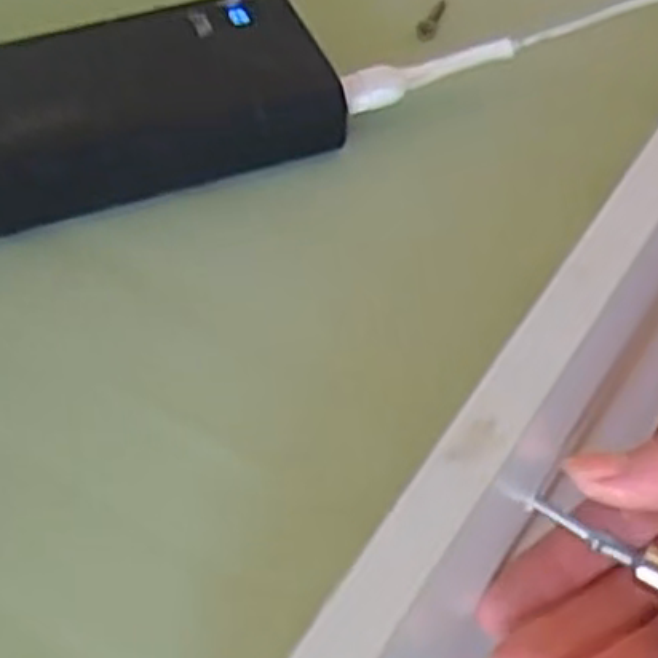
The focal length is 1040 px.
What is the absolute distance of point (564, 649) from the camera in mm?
240

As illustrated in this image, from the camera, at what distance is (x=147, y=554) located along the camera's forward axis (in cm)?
23.8

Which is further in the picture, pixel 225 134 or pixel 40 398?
pixel 225 134

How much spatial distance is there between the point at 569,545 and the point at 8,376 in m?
0.150

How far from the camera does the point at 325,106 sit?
12.29 inches

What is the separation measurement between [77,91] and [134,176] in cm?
2.9

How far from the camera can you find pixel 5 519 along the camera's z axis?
24.3cm

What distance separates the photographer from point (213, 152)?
308 millimetres

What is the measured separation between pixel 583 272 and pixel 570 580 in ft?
0.265

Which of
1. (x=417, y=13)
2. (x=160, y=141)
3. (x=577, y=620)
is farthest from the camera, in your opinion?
(x=417, y=13)

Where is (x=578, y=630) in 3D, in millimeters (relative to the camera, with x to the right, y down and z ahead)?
(59, 71, 245)

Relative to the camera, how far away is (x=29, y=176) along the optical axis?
29.5 cm

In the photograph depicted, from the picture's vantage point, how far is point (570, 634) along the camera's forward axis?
24.3 centimetres

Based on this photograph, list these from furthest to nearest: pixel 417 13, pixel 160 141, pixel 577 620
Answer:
pixel 417 13, pixel 160 141, pixel 577 620

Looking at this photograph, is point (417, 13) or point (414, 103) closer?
point (414, 103)

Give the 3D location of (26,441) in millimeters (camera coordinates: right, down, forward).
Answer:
(-76, 28, 258)

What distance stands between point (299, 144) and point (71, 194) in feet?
0.228

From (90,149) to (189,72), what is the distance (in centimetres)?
3.9

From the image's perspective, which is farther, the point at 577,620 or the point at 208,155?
the point at 208,155

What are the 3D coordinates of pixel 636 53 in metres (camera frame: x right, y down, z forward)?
(0.095, -0.086, 0.331)

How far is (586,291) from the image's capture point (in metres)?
0.213

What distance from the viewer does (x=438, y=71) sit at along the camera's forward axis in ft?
1.077

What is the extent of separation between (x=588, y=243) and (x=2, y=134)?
6.48 inches
